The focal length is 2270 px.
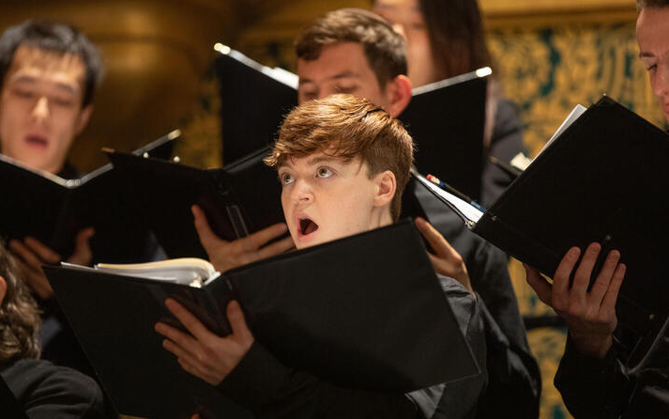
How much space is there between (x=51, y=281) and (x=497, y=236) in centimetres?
70

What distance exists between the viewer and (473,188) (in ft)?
15.0

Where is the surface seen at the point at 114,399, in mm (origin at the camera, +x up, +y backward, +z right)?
(-312, -3724, -361)

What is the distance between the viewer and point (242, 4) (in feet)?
24.3

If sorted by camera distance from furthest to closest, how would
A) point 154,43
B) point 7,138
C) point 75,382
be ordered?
point 154,43, point 7,138, point 75,382

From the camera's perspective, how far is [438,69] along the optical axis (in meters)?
5.67

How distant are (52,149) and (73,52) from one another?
0.37 m

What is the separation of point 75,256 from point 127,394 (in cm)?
146

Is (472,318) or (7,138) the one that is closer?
(472,318)

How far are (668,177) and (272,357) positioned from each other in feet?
2.35

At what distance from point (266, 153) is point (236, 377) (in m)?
0.89

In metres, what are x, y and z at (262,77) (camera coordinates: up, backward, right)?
(0.28, -4.86, -0.15)

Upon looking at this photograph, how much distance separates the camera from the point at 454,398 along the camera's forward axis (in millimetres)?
3454

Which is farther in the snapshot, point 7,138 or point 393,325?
point 7,138

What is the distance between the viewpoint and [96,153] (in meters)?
7.19

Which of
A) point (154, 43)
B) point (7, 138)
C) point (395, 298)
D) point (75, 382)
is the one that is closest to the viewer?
point (395, 298)

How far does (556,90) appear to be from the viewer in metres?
7.09

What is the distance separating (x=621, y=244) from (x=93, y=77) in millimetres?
2864

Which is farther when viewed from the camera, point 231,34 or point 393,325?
point 231,34

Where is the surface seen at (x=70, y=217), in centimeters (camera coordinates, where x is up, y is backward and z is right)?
(-2, -502, -58)

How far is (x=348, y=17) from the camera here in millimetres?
4836

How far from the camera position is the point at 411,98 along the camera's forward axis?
14.9 ft

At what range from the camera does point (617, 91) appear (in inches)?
277
